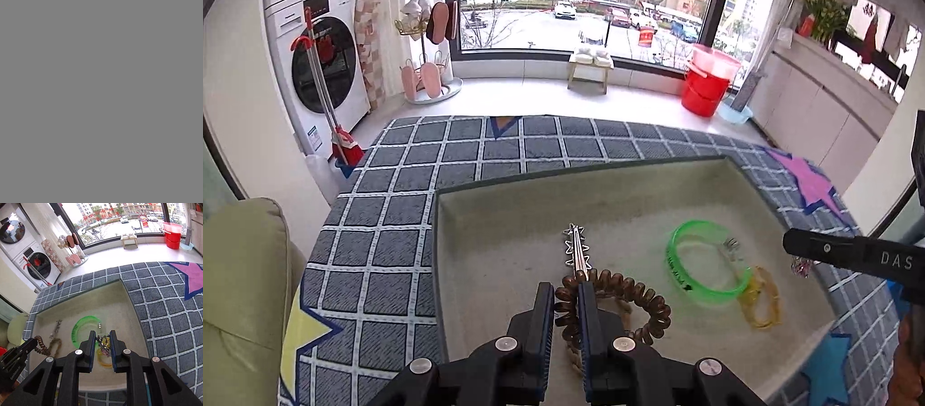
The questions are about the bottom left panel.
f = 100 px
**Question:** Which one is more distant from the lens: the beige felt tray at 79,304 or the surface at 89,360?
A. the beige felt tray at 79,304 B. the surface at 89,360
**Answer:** A. the beige felt tray at 79,304

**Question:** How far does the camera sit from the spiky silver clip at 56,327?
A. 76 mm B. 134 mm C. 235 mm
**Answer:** C. 235 mm

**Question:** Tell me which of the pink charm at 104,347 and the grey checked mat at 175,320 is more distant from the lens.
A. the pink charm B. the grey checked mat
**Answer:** B. the grey checked mat

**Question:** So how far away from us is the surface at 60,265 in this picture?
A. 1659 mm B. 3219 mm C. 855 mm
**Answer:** A. 1659 mm

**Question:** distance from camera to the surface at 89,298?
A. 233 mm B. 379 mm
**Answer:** A. 233 mm

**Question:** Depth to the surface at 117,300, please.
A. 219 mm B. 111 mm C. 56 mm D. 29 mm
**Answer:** A. 219 mm

